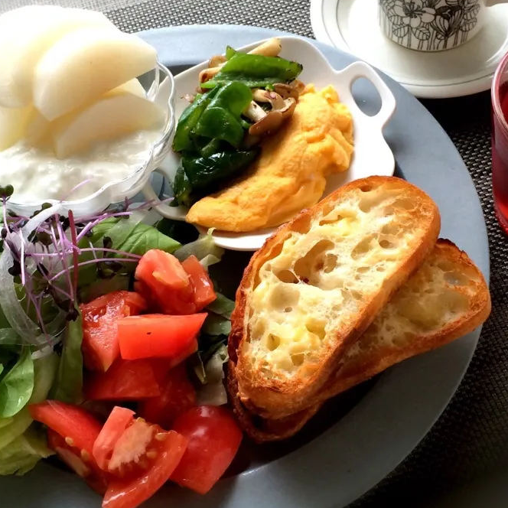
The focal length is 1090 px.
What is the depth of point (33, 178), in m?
0.498
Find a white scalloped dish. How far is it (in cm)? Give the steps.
Pixel: (320, 77)
Opposite edges: (145, 194), (389, 91)
Apparent size = √((389 - 145)² + (194 - 91)²) = 265 px
Physical size ≈ 12.7 cm
Depth = focal length · physical size / apparent size = 1090 · 12.7 / 265 = 52.2 cm
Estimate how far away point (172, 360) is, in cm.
47.3
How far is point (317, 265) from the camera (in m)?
0.476
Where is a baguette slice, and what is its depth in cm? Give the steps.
Pixel: (395, 333)
Opposite edges: (250, 434), (480, 271)
Apparent size = √((480 - 250)² + (434 - 271)²) = 282 px
Physical size ≈ 12.0 cm
Depth = focal length · physical size / apparent size = 1090 · 12.0 / 282 = 46.4 cm
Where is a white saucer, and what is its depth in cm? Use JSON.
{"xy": [418, 67], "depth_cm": 55.7}
